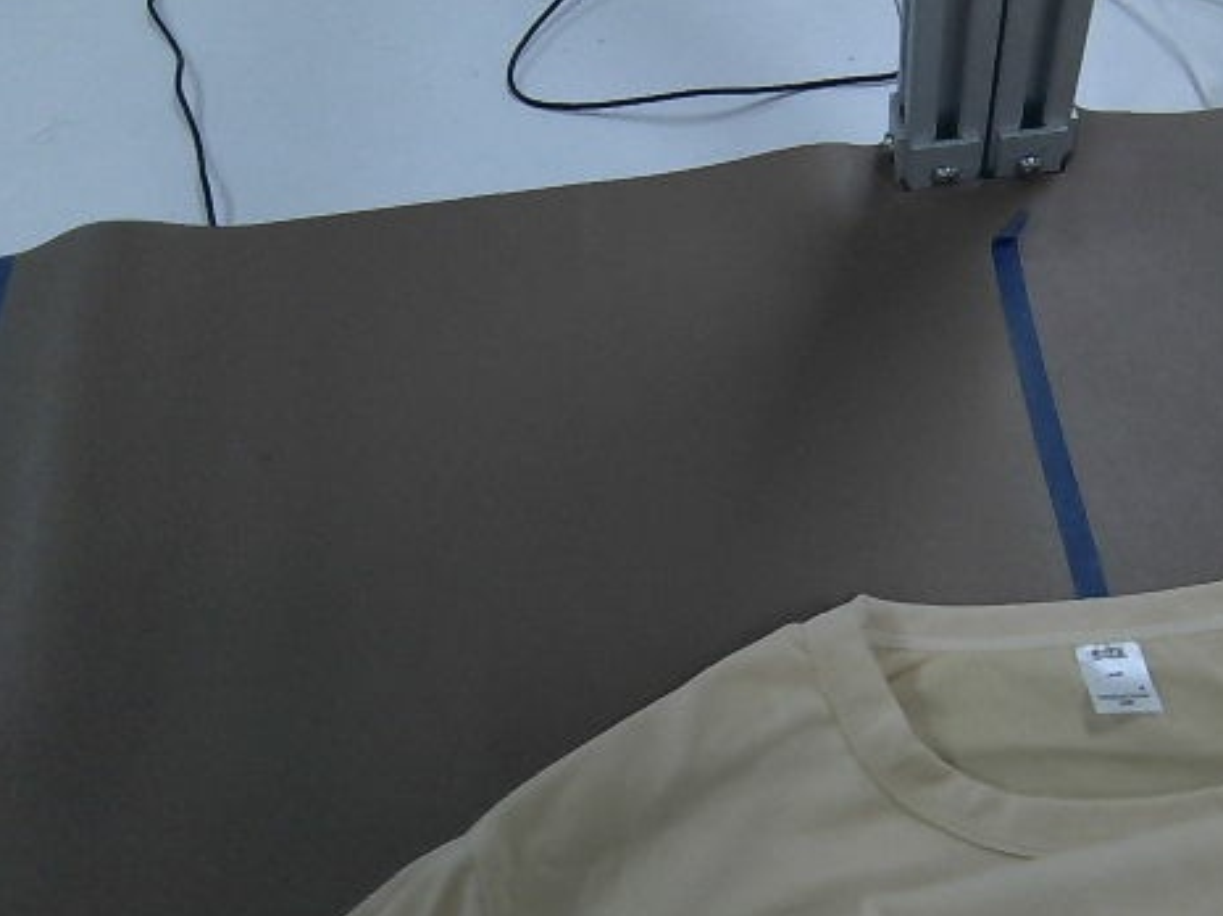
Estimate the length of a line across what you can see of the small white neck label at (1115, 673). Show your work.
True span ≈ 2.3 cm
Edge pixels: (1104, 643), (1130, 712)
Apparent span = √((1130 - 1104)² + (712 - 643)²) = 74 px
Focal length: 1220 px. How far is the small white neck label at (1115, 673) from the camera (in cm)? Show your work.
Distance = focal length × true span / apparent span = 1220 × 2.3 / 74 = 37.9 cm
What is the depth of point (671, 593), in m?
0.40
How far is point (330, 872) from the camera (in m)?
0.36
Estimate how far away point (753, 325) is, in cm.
45.4
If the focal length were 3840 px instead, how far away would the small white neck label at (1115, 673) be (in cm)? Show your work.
Distance = focal length × true span / apparent span = 3840 × 2.3 / 74 = 119.4 cm
